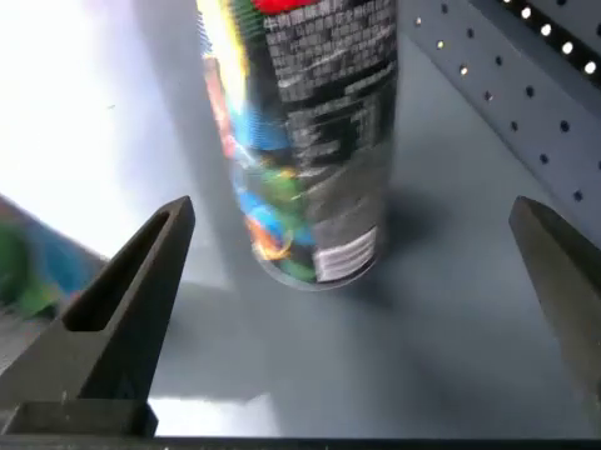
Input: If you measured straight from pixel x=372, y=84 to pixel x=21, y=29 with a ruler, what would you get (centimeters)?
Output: 33.2 cm
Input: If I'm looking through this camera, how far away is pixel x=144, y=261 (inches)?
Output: 3.8 in
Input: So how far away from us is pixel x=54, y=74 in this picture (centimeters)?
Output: 28.2 cm
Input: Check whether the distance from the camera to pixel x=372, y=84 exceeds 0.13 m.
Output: no
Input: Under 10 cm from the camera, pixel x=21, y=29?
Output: no
